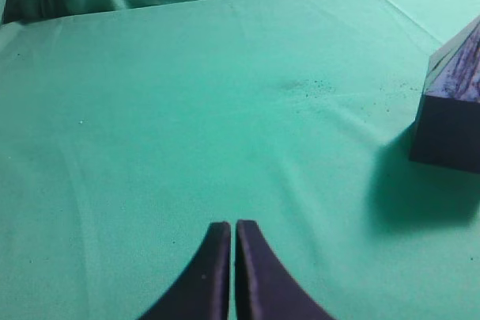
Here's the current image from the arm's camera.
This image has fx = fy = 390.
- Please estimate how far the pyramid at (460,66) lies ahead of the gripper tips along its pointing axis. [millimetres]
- I'd say 198 mm.
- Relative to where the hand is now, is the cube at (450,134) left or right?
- Right, no doubt.
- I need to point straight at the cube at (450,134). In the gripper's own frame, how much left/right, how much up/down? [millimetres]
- Move the gripper 165 mm to the right and 23 mm down.
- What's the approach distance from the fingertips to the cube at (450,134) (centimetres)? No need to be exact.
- The cube at (450,134): 18 cm.
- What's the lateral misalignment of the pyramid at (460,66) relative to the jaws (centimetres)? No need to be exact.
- 17 cm to the right.
